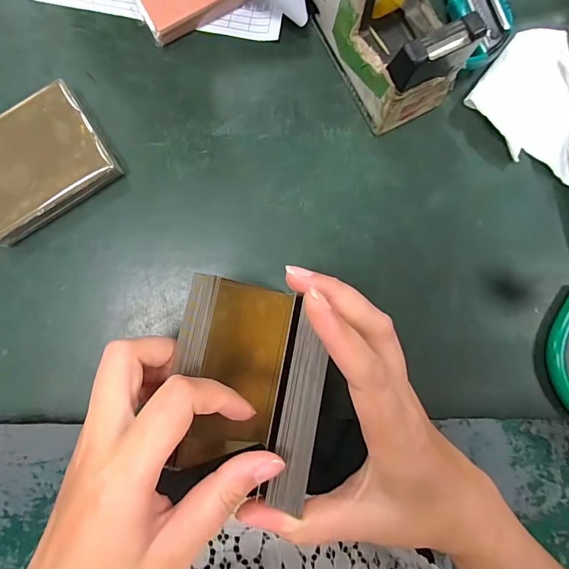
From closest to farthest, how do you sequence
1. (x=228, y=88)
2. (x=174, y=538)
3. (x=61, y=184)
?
(x=174, y=538), (x=61, y=184), (x=228, y=88)

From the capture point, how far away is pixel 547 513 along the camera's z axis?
3.348 feet

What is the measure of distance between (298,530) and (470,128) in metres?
0.282

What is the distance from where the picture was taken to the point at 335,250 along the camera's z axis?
28.5cm

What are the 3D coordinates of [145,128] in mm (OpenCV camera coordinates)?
(-107, -120, 275)

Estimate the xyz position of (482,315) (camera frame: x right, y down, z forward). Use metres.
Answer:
(0.134, 0.018, 0.289)

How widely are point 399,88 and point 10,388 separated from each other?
32.9cm

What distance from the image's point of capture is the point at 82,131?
9.90 inches

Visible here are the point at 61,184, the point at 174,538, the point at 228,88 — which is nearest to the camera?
the point at 174,538

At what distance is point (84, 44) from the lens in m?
0.274

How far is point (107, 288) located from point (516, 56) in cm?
34.1

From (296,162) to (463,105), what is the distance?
132 mm

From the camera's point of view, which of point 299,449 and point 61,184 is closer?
point 299,449

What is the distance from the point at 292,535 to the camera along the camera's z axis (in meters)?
0.197

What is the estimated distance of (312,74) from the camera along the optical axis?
0.931 ft

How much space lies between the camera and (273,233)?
0.282 m

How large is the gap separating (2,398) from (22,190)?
0.478ft

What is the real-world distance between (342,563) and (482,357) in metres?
0.208

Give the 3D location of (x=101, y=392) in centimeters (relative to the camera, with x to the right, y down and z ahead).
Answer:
(-8.8, 5.0, 18.3)

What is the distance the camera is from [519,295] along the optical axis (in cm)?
29.1

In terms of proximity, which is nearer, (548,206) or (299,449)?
(299,449)

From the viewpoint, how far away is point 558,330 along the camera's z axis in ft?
0.943

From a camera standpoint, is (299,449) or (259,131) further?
(259,131)
